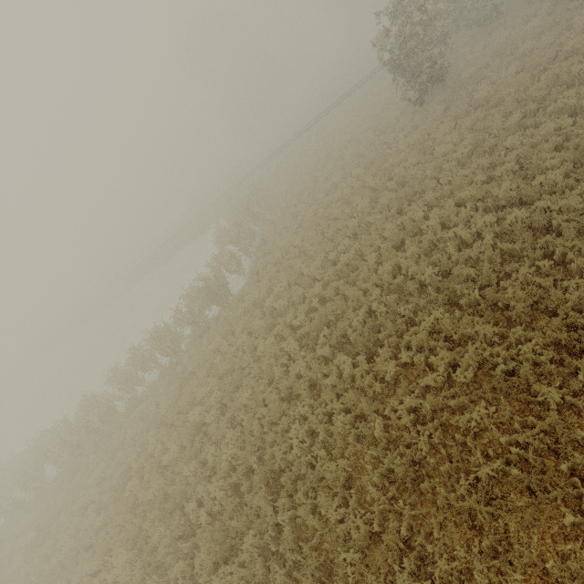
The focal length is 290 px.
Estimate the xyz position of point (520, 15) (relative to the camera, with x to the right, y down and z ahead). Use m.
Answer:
(13.14, -15.86, 16.78)

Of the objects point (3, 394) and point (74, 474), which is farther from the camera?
point (3, 394)

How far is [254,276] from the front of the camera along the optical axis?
16.2 m

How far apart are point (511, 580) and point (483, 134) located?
13.6 m

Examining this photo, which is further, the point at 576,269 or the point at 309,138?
the point at 309,138

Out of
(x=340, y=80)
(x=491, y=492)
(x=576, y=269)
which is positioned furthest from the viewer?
(x=340, y=80)

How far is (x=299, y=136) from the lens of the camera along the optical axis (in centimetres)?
3095

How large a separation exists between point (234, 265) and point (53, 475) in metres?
16.6

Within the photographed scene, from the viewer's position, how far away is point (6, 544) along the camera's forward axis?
1502cm

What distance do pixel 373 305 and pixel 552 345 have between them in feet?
14.5

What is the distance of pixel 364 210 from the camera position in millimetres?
13773

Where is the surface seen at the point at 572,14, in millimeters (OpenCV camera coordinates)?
(12687, -12564, 13203)

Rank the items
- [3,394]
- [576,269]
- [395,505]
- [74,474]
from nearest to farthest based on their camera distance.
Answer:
1. [395,505]
2. [576,269]
3. [74,474]
4. [3,394]

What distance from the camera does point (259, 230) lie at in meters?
22.4

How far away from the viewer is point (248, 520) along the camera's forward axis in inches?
309

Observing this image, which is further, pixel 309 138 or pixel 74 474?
pixel 309 138

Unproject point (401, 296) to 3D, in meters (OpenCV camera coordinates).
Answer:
(3.54, 0.13, 9.40)

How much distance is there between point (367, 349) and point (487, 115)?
1191 centimetres

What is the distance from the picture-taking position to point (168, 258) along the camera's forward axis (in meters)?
35.0
